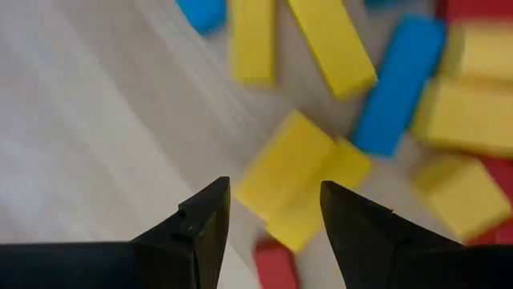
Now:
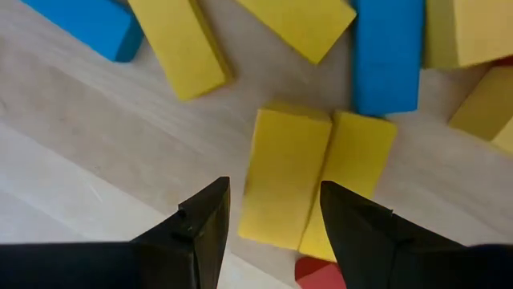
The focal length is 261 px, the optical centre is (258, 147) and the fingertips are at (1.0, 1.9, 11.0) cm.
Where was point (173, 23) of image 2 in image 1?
[252, 23]
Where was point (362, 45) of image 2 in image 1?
[373, 100]
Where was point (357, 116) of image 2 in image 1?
[349, 145]
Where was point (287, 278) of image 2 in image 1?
[245, 254]
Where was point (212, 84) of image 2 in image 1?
[258, 75]
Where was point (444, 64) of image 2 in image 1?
[419, 132]
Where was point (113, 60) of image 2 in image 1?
[194, 28]
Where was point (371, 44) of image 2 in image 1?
[378, 99]
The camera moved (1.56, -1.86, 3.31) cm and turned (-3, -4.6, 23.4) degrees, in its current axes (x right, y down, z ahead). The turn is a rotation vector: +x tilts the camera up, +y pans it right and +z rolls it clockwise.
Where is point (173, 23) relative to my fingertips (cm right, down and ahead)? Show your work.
Same point in image 1: (252, 23)
Lens distortion: small
Without the rotation = (252, 23) rotated by (3, 4.6, -23.4) degrees = (220, 16)
Shift in x = 220 - 173 = 47 px
Pixels from centre = 220 - 258 = -38 px
Depth = (focal length * move right - pixels from centre * move ahead) / shift = (261 * 1.56 - (-38) * 3.31) / 47 = (407.16 - (-125.78)) / 47 = 532.94 / 47 = 11.3 cm
Right of the camera = (x - centre x) * depth / focal length = (173 - 258) * 11.3 / 261 = -3.7 cm
Down from the camera = (y - centre y) * depth / focal length = (23 - 147) * 11.3 / 261 = -5.4 cm
Offset = (right, down, depth) - fingertips = (-3.7, -5.4, 11.3) - (1.0, 1.9, 11.0) = (-4.7, -7.3, 0.3) cm
Between the fingers? no
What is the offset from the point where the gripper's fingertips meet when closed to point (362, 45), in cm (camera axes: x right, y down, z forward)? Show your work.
Same point in image 1: (373, 100)
Lens distortion: small
Without the rotation = (373, 100) rotated by (3, 4.6, -23.4) degrees = (367, 36)
Shift in y = 36 - 45 = -9 px, too small to triangulate
Depth by eye: about 10.5 cm
Right of the camera = (x - centre x) * depth / focal length = (362 - 258) * 10.5 / 261 = 4.2 cm
Down from the camera = (y - centre y) * depth / focal length = (45 - 147) * 10.5 / 261 = -4.1 cm
Offset = (right, down, depth) - fingertips = (4.2, -4.1, 10.5) - (1.0, 1.9, 11.0) = (3.2, -6.0, -0.5) cm
Between the fingers? no
